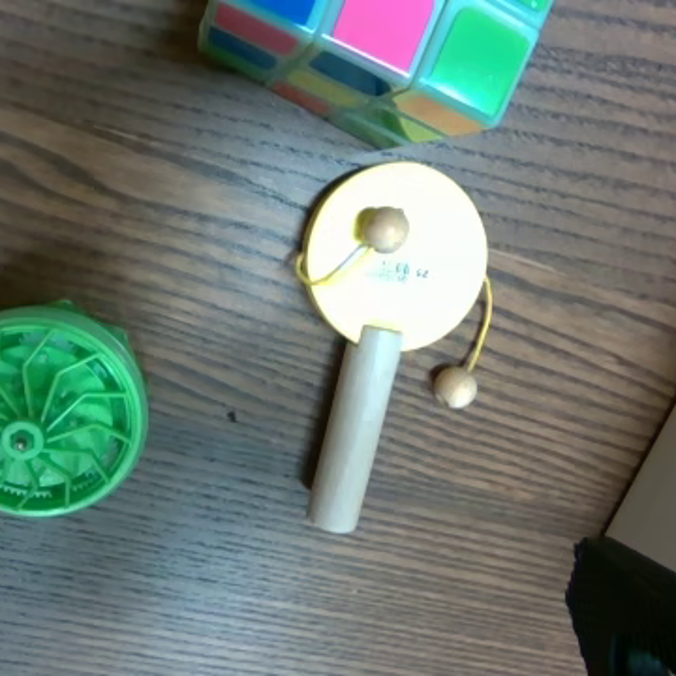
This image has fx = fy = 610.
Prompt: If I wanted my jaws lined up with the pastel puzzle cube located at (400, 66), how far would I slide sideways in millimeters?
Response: 22 mm to the right.

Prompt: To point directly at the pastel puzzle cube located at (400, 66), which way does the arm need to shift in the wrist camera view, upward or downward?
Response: Up.

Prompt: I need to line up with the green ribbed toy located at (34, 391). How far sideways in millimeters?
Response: 55 mm to the left.

